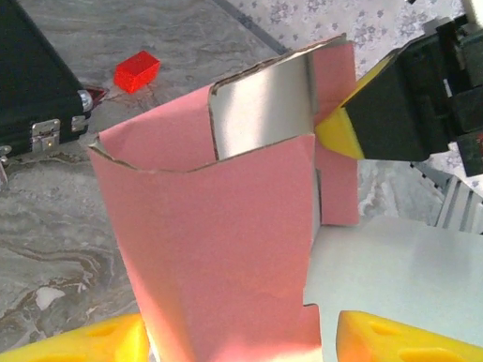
If I'm looking through this camera, how far away is the black case? Report lengths in mm. Tell me briefly.
Around 331 millimetres.
If I'm looking through this camera, how far away is the red block at (139, 69)? Report lengths in mm. Tell me briefly.
Around 481 millimetres.
Whats the length of the red block at (139, 69)
Report lengths in mm. Tell me briefly.
Best guess, 66 millimetres.
